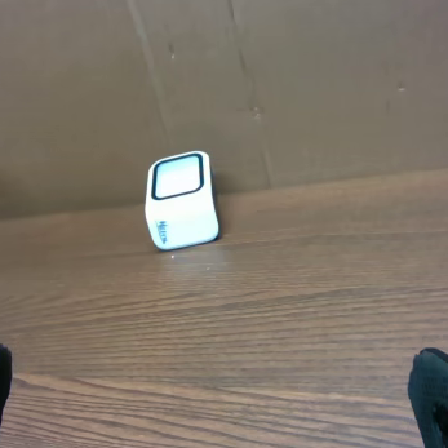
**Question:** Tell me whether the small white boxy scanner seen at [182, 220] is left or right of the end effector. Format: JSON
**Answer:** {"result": "left"}

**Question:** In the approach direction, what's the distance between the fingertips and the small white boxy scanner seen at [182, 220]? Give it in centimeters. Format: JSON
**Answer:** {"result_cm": 41.0}

